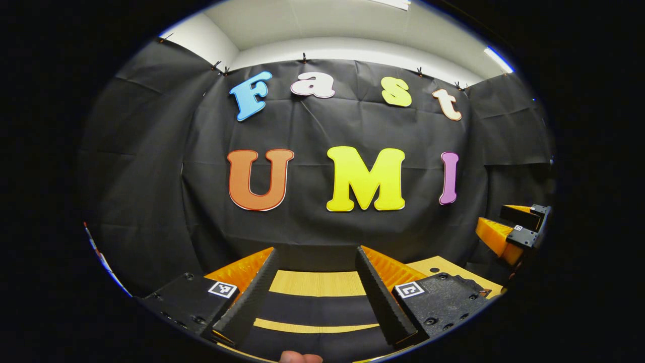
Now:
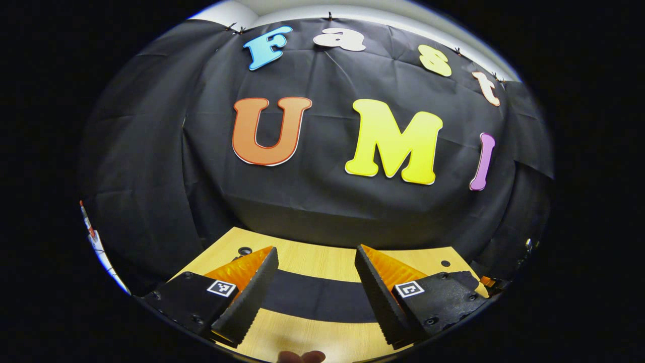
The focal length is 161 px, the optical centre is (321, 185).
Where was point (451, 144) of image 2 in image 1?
[415, 171]
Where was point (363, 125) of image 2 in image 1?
[337, 170]
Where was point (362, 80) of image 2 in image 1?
[333, 128]
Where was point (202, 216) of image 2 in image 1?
[200, 257]
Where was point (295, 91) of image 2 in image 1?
[279, 143]
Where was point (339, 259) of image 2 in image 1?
[334, 281]
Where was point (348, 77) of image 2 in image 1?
[321, 126]
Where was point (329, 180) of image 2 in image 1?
[315, 218]
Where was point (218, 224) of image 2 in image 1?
[219, 260]
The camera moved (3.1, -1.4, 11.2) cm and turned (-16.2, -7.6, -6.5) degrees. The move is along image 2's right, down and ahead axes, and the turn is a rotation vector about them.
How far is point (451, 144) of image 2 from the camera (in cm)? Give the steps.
Match in image 1: (415, 171)
Lens distortion: too large to triangulate
Depth ≈ 47.4 cm
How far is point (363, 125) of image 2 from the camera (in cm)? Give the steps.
Match in image 1: (337, 170)
Lens distortion: too large to triangulate
Depth ≈ 50.6 cm
